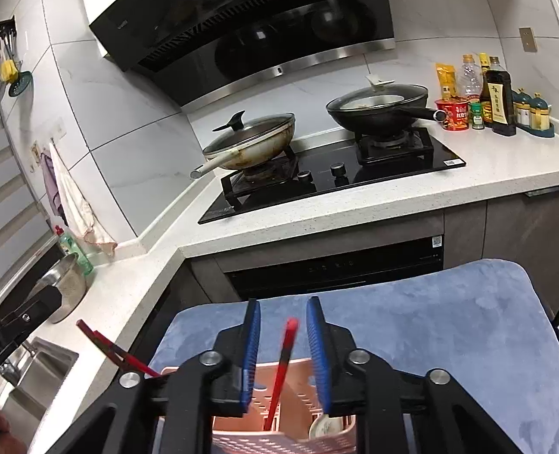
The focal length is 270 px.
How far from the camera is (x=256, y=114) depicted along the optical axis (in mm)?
1044

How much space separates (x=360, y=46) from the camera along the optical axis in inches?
30.11

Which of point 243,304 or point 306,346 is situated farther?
point 243,304

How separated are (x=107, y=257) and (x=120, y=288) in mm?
255

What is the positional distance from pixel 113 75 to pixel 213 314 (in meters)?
0.848

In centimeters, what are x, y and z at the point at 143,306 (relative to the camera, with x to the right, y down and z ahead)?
(-31.1, 17.6, 53.1)

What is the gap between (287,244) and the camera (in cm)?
63.8

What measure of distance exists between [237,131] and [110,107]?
43.7cm

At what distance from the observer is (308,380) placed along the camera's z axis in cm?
21.7

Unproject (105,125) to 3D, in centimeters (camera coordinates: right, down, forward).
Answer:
(-53.3, -32.2, 65.2)

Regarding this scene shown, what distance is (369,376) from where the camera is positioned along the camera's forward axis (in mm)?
64

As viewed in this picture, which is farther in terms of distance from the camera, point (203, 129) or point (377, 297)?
point (203, 129)

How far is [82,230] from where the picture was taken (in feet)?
2.122

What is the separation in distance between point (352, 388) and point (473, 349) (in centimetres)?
31.8

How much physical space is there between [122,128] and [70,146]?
0.628 ft

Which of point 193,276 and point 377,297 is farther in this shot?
point 193,276

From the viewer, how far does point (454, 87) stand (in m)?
0.773

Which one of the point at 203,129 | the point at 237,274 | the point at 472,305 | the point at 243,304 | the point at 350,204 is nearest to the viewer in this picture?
the point at 472,305

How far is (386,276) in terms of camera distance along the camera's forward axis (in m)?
0.637

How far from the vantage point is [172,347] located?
45.1 cm

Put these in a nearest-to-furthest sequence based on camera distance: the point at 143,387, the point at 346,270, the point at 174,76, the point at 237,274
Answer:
the point at 143,387 < the point at 346,270 < the point at 237,274 < the point at 174,76

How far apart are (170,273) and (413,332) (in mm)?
574

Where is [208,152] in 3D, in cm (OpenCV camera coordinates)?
(-22.4, -24.0, 80.7)
